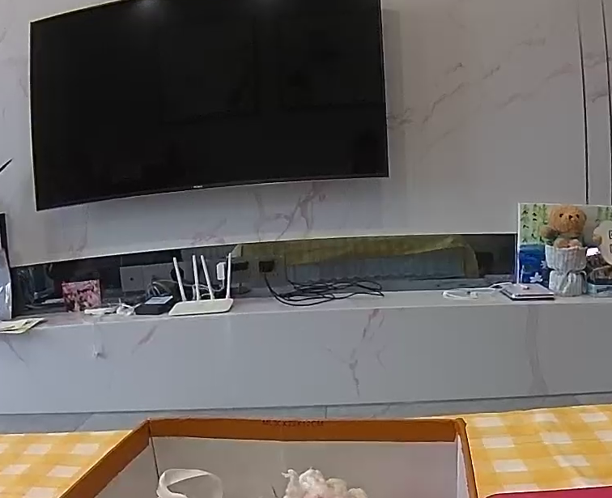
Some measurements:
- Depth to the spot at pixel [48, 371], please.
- The spot at pixel [48, 371] sits about 1852 mm away.
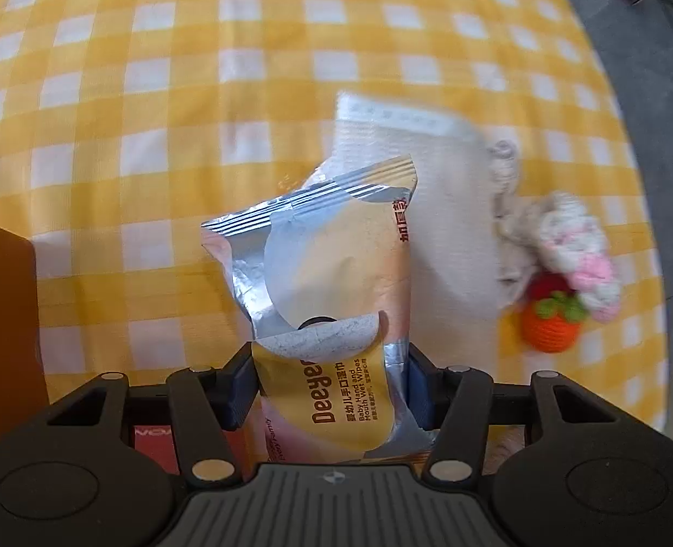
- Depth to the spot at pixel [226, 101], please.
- The spot at pixel [226, 101] sits about 221 mm away.
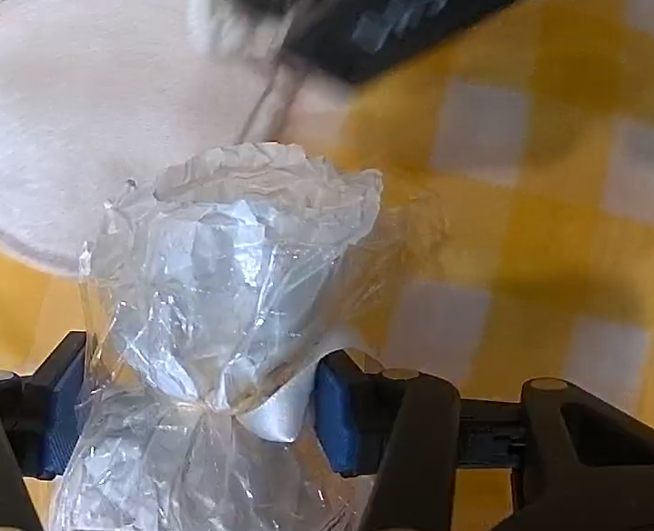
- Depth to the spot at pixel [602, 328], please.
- The spot at pixel [602, 328] sits about 184 mm away.
